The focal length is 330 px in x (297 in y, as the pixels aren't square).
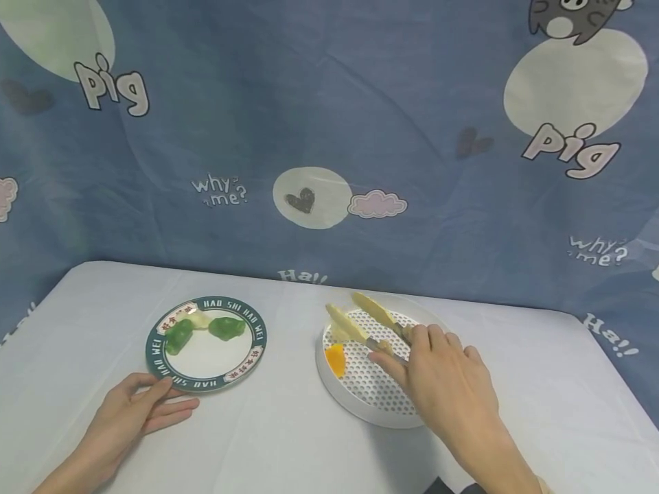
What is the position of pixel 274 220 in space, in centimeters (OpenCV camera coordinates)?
(-9.4, -5.0, 56.6)

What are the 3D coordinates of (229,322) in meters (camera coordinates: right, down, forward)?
(-0.162, 0.136, 0.529)

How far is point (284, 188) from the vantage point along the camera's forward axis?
514mm

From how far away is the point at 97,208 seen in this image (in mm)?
554

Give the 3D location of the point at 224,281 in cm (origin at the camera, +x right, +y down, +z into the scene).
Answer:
(-20.6, 7.6, 63.7)

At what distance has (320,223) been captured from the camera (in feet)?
1.831

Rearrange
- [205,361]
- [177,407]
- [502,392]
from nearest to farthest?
[177,407] → [205,361] → [502,392]

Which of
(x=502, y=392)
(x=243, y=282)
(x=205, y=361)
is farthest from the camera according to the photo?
(x=243, y=282)

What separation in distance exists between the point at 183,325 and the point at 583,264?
0.653 meters

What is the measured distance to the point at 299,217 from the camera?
1.813 feet

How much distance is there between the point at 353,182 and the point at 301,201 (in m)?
0.089

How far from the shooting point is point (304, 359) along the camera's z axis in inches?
20.64

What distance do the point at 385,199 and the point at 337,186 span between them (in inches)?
3.18

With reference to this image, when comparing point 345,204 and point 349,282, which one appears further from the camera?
point 349,282

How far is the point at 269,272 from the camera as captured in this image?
662mm

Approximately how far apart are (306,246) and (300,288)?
0.108m

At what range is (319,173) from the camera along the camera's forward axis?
489 millimetres

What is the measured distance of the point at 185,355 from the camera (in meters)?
0.492

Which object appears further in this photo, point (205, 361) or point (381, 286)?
point (381, 286)

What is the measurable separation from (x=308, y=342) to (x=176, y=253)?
0.321 m

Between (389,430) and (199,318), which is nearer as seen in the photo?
(389,430)

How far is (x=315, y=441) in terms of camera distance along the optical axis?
1.457 ft

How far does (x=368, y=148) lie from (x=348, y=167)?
40 millimetres
